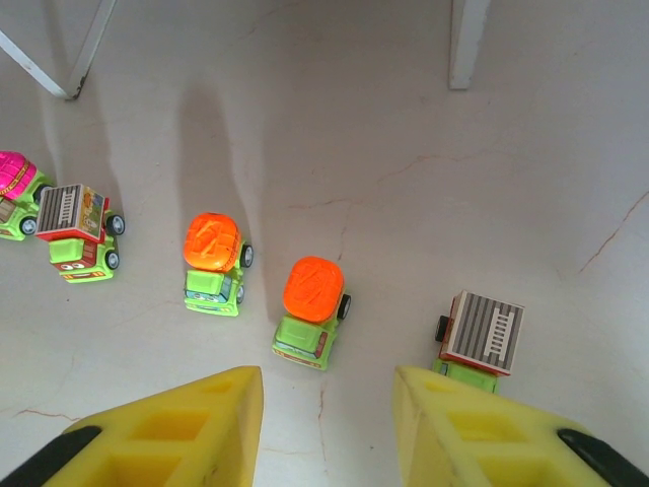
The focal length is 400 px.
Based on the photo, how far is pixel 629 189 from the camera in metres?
0.209

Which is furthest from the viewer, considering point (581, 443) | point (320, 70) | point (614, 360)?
point (320, 70)

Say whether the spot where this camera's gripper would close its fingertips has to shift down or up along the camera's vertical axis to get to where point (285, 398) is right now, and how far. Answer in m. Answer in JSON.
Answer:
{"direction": "down", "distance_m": 0.045}

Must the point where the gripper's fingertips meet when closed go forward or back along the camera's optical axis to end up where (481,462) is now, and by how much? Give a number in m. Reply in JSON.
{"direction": "back", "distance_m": 0.038}

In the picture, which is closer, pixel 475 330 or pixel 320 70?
pixel 475 330

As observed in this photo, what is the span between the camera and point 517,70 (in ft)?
0.803

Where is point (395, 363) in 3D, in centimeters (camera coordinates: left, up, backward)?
(-3.7, -6.0, -19.9)

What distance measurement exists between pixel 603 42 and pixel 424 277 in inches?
7.35

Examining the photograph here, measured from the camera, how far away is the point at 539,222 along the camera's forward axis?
211 mm

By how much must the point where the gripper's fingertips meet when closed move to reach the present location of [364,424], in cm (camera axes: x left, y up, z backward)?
(-1.9, -5.4, -9.8)

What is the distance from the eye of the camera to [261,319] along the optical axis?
0.218 metres

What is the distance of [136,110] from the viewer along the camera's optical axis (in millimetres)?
285

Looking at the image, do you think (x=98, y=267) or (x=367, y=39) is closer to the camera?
(x=98, y=267)

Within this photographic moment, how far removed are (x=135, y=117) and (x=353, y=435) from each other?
253 millimetres

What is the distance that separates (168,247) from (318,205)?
0.312ft

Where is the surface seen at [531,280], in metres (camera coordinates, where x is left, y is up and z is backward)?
(-0.107, -0.019, -0.202)

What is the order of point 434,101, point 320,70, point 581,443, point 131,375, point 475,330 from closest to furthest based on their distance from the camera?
point 581,443
point 475,330
point 131,375
point 434,101
point 320,70

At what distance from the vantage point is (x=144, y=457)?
58 millimetres

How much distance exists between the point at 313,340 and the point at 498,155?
14.9 cm

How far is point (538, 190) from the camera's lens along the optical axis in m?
0.217

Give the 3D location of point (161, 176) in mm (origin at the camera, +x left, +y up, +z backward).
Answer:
(106, 44, -261)

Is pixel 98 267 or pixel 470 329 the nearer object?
pixel 470 329

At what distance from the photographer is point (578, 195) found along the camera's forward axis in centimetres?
21.3

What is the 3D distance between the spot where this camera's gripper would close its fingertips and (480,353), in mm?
92

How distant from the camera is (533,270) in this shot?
0.204m

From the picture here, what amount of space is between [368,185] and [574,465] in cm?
19.2

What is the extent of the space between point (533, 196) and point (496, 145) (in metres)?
0.037
